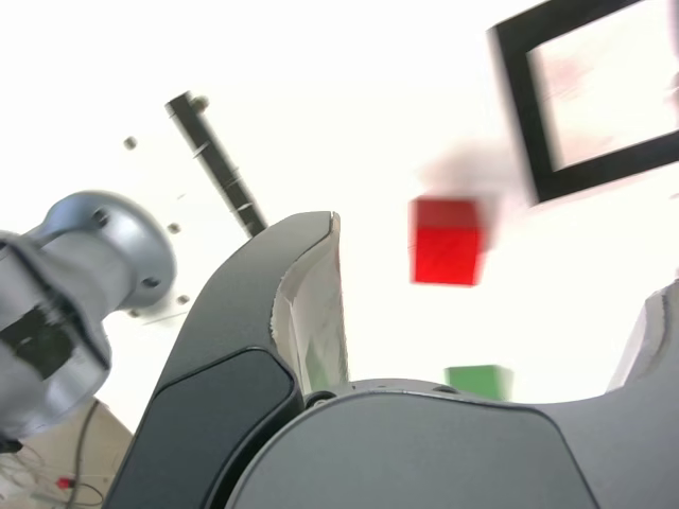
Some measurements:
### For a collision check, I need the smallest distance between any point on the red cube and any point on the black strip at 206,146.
About 106 mm

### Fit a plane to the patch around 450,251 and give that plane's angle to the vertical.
About 90 degrees

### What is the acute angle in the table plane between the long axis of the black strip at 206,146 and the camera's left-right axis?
About 63 degrees

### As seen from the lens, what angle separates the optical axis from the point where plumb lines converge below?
About 33 degrees

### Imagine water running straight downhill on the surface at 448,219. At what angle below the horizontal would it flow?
About 90 degrees

